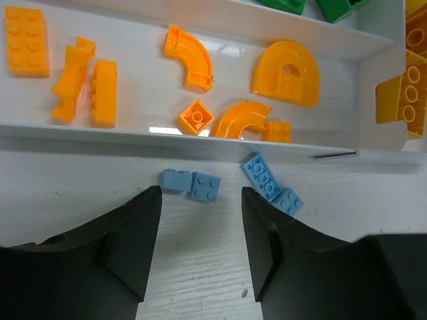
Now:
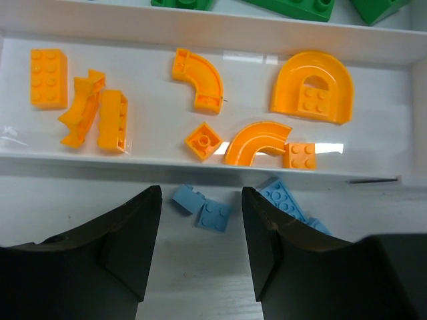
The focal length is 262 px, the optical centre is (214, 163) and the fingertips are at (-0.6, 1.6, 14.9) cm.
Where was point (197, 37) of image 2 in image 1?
[187, 16]
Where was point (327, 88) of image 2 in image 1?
[300, 75]
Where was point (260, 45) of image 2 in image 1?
[244, 30]
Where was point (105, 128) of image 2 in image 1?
[101, 100]
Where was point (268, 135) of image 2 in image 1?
[252, 114]
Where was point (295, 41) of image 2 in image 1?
[274, 30]
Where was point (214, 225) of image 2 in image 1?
[206, 195]
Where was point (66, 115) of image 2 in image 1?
[58, 85]
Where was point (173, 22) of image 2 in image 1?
out of view
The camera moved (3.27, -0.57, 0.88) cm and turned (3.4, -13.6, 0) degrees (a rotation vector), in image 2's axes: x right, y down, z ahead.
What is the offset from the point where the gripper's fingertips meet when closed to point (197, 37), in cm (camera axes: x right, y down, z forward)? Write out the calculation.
Match in image 1: (187, 16)
Lens distortion: small
Corrected for the turn = (187, 16) rotated by (-3.4, 13.6, 0) degrees = (249, 35)
Parallax in x = 249 - 197 = 52 px
Pixels from centre = 249 - 214 = 35 px
Depth = (focal length × move right - pixels from centre × move ahead) / parallax = (262 × 3.27 - 35 × 0.88) / 52 = (856.74 - 30.8) / 52 = 825.94 / 52 = 15.9 cm
Right of the camera = (x - centre x) × depth / focal length = (197 - 214) × 15.9 / 262 = -1.0 cm
Down from the camera = (y - centre y) × depth / focal length = (37 - 163) × 15.9 / 262 = -7.6 cm
From the fingertips = (right, down, depth) - fingertips = (-1.0, -7.6, 15.9) - (-0.6, 1.6, 14.9) = (-0.4, -9.2, 1.0) cm
Between the fingers? no
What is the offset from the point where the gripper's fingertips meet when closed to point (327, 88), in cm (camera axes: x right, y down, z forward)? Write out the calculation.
Match in image 1: (300, 75)
Lens distortion: small
Corrected for the turn = (300, 75) rotated by (-3.4, 13.6, 0) degrees = (374, 83)
Parallax in x = 374 - 327 = 47 px
Pixels from centre = 374 - 214 = 160 px
Depth = (focal length × move right - pixels from centre × move ahead) / parallax = (262 × 3.27 - 160 × 0.88) / 47 = (856.74 - 140.8) / 47 = 715.94 / 47 = 15.2 cm
Right of the camera = (x - centre x) × depth / focal length = (327 - 214) × 15.2 / 262 = 6.6 cm
Down from the camera = (y - centre y) × depth / focal length = (88 - 163) × 15.2 / 262 = -4.4 cm
From the fingertips = (right, down, depth) - fingertips = (6.6, -4.4, 15.2) - (-0.6, 1.6, 14.9) = (7.2, -6.0, 0.3) cm
Between the fingers? no
